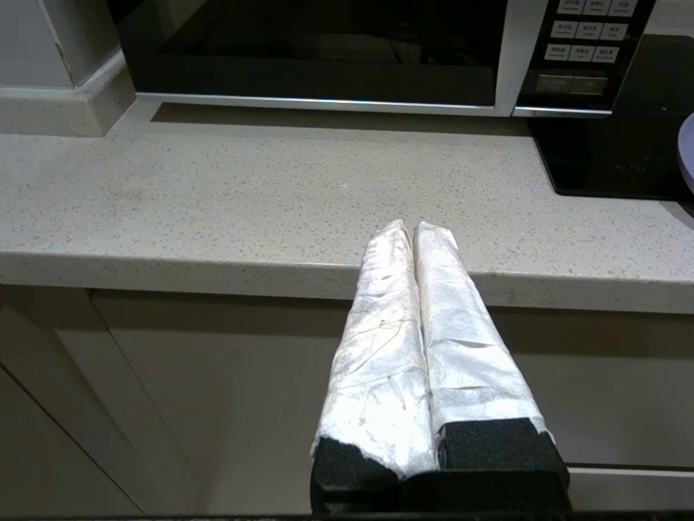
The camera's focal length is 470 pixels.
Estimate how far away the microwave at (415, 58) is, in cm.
43.4
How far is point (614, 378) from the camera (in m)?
0.470
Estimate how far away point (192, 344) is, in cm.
45.1
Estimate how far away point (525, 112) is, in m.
0.456
